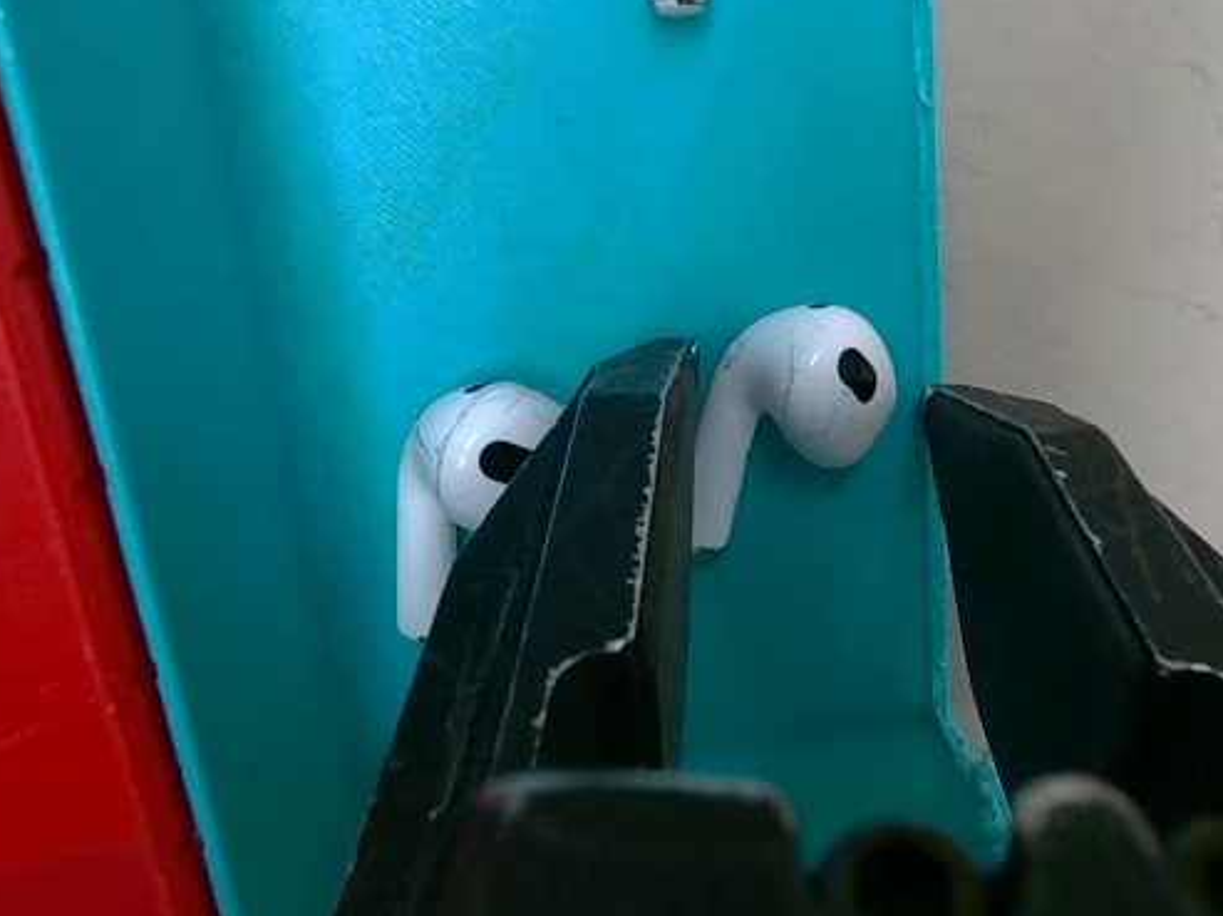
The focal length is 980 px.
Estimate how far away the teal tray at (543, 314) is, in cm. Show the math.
Physical size: about 7.9 cm
Edges: (72, 349), (936, 285)
Size in the image = sqrt((936 - 72)^2 + (349 - 285)^2) = 866 px
Depth = focal length * physical size / size in the image = 980 * 7.9 / 866 = 8.9 cm
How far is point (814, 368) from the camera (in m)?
0.098
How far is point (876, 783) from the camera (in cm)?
10.5
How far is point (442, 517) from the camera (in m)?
0.100
